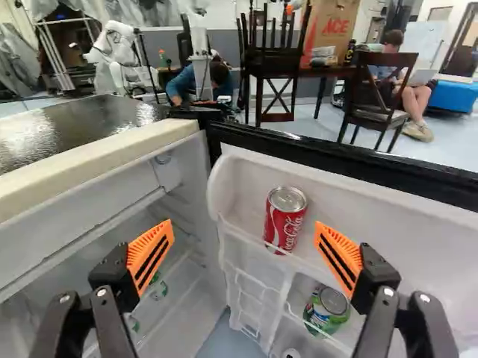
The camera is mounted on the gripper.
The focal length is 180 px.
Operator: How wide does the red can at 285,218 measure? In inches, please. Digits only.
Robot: 2.0
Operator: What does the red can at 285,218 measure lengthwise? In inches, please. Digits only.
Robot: 4.0
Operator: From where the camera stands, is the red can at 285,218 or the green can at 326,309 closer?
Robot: red can
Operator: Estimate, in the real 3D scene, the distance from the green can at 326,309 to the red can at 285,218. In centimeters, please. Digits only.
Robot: 20.0
